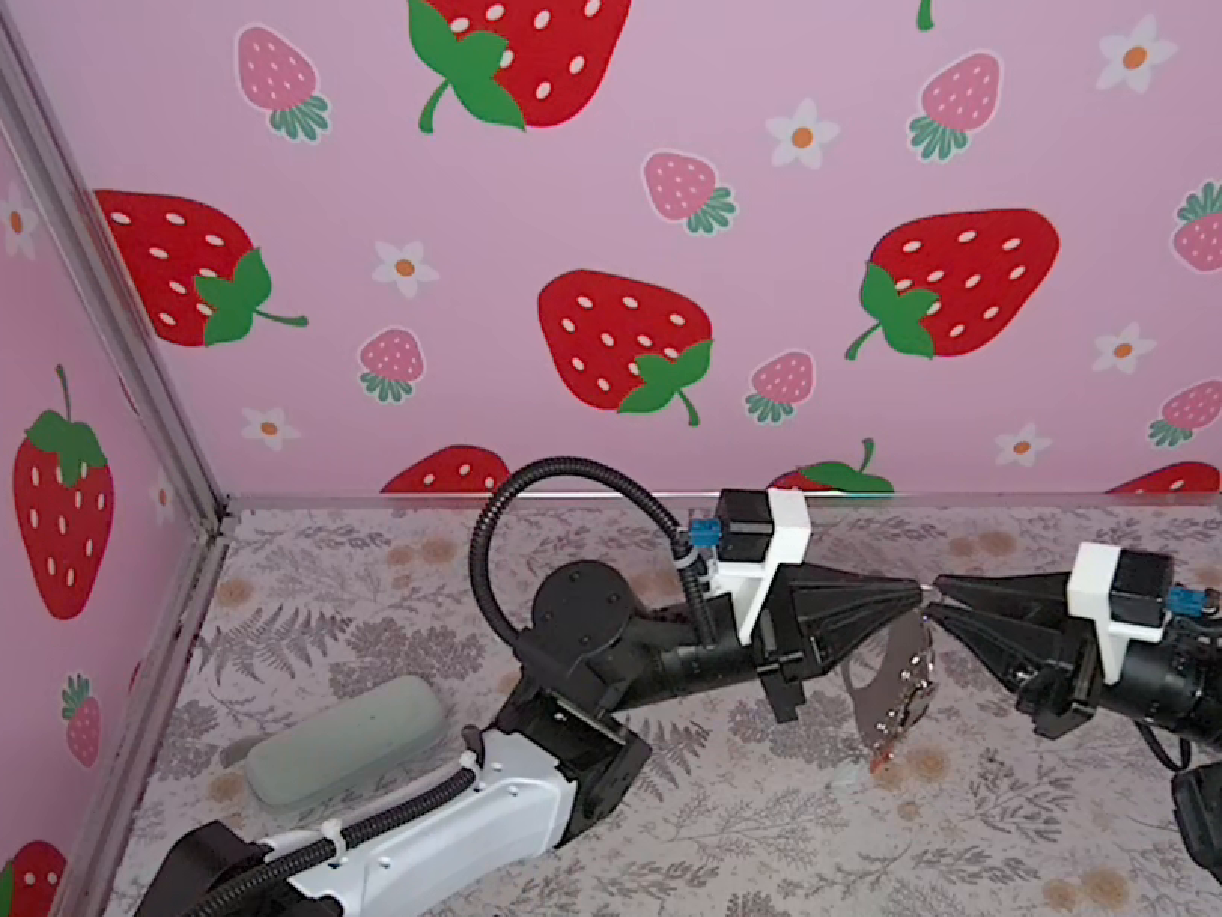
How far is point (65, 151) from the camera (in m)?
0.948
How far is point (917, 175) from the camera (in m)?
0.979
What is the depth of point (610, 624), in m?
0.589
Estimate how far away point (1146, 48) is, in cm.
90.3
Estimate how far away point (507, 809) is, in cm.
58.5
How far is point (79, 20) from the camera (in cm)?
86.4
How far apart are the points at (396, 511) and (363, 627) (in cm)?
16.8
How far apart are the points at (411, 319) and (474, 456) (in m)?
0.189
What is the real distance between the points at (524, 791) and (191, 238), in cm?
71.7
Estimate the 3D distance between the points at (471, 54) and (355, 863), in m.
0.696
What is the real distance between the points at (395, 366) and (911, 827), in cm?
69.5
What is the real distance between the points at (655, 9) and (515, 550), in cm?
55.1
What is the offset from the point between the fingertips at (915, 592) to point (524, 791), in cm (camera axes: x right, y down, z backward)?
-22.6, 10.9, 6.1
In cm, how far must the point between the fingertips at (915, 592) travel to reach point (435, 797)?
30.3
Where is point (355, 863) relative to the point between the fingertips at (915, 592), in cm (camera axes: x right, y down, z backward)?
-29.1, 12.7, 15.2
